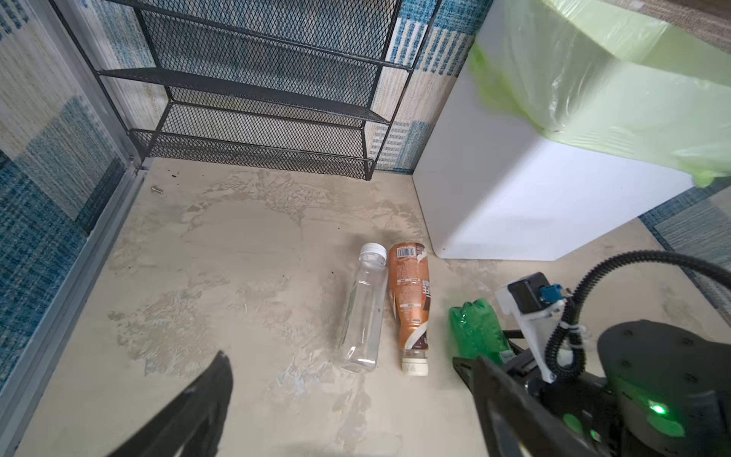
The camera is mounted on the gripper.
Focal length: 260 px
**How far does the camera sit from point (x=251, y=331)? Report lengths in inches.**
12.9

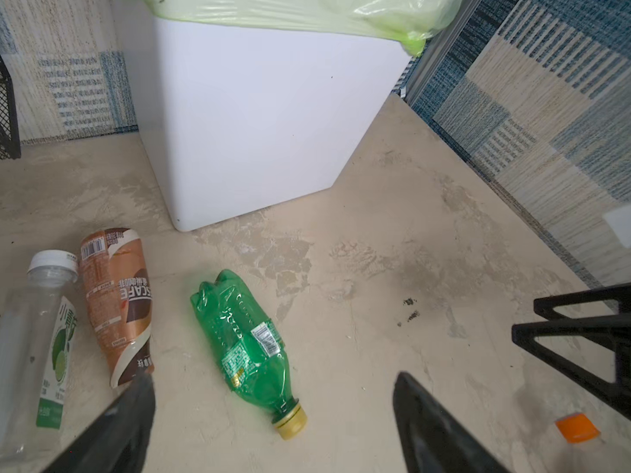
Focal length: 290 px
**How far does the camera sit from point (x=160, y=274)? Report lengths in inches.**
12.7

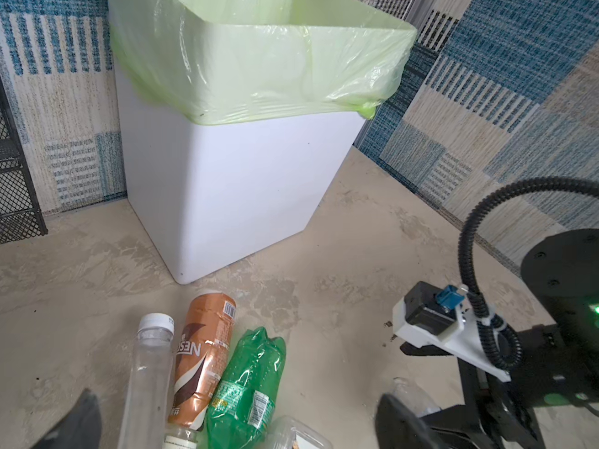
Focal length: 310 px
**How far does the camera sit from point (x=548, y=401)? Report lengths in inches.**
11.4

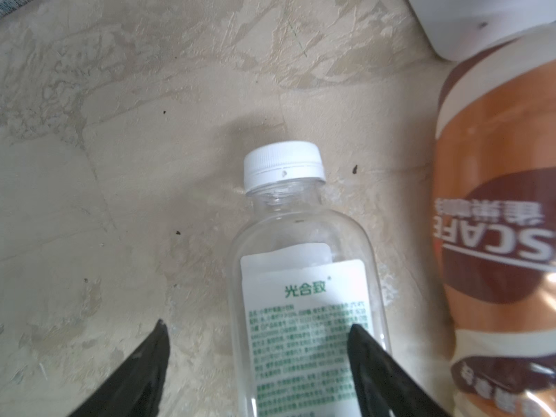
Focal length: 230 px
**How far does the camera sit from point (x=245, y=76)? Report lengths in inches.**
6.0

